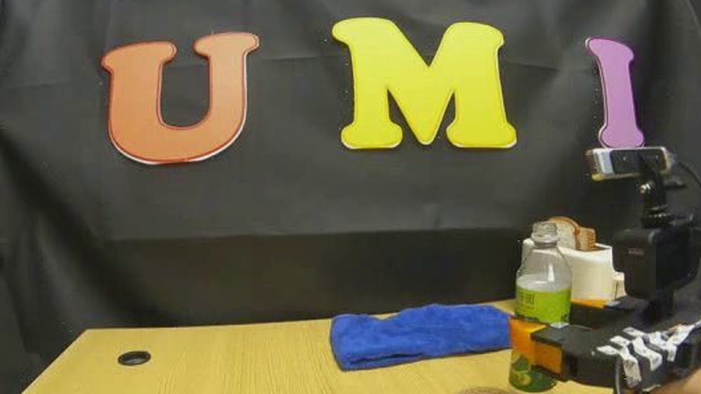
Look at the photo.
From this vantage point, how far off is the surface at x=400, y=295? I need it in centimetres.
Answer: about 76.1 cm
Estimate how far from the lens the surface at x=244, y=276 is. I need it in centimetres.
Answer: about 72.6 cm
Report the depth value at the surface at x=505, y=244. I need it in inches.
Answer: about 30.8 in
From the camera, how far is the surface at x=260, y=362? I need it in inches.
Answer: about 21.7 in
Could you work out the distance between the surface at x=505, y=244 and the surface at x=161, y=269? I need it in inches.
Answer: about 25.6 in
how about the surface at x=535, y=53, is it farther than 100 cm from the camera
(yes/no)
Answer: no
